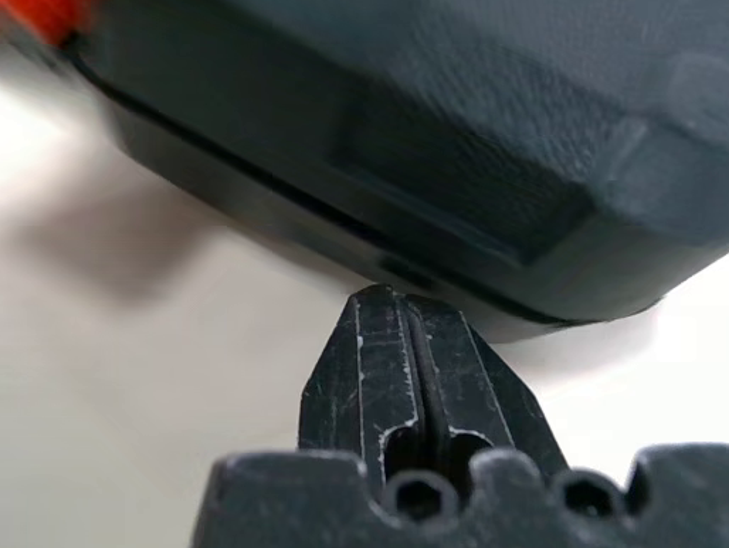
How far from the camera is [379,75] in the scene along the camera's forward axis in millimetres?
67

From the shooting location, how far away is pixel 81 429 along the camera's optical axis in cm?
9.3

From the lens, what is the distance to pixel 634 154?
2.75 inches

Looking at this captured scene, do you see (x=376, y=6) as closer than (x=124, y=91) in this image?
Yes

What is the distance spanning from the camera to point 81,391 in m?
0.10

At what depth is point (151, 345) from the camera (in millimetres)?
101

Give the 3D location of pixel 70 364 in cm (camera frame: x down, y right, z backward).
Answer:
(1.6, -5.1, -9.7)

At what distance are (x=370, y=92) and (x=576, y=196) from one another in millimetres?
28

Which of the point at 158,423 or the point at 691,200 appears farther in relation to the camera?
the point at 158,423

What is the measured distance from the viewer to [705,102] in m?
0.07

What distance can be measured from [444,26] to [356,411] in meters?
0.05

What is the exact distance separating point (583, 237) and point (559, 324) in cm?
2.4

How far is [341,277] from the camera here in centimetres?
11.7

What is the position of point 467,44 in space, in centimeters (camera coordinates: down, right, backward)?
(-2.7, 1.2, -6.7)

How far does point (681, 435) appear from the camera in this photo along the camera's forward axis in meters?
0.12

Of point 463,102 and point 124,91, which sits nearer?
point 463,102

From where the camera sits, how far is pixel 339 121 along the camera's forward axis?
76 mm

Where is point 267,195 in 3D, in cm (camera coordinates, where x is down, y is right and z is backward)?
(-1.4, -1.7, -10.1)

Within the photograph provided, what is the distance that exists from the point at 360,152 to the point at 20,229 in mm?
68

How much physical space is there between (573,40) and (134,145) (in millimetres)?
78

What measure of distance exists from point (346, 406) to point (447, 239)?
31 millimetres
